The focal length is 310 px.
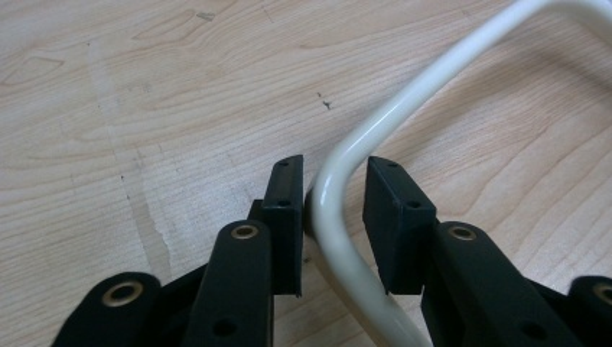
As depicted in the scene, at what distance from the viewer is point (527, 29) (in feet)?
0.53

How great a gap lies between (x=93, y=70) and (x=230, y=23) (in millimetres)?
76

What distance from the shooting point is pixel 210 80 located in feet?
0.52

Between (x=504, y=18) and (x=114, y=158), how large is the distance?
7.96 inches

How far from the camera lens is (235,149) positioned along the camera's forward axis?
142mm

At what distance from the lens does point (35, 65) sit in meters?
0.17

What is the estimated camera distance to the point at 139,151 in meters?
0.14

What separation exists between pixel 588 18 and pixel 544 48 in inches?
1.12

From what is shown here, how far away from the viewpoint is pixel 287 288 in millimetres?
80

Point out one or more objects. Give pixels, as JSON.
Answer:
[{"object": "bent tube", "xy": [339, 217]}]

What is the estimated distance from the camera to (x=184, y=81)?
157 millimetres

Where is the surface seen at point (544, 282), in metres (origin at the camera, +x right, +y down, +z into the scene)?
(0.090, 0.041, 0.117)

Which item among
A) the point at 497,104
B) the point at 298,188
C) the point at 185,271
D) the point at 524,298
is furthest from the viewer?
the point at 497,104

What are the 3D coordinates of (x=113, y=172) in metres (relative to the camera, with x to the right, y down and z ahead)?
(-0.087, -0.001, 0.140)

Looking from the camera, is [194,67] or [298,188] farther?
[194,67]

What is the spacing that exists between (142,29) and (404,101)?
0.15 m

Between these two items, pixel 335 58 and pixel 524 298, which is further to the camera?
pixel 335 58

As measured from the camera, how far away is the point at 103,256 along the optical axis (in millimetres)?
126
